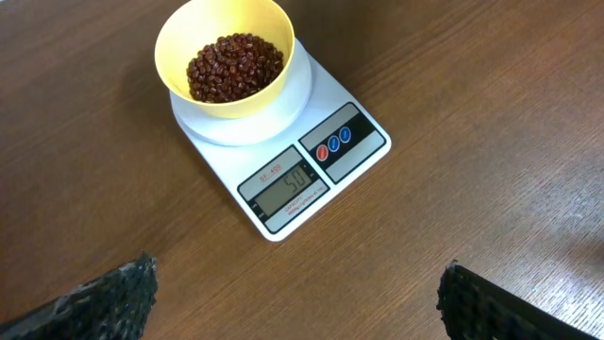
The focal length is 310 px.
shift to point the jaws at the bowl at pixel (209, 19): 8.9 centimeters to the left / 7.4 centimeters up
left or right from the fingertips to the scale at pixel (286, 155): left
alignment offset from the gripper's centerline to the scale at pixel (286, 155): 1.5 centimeters to the left / 4.3 centimeters down
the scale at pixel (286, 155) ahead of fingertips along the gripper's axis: 19.7 centimeters
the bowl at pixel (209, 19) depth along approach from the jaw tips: 25.3 centimeters
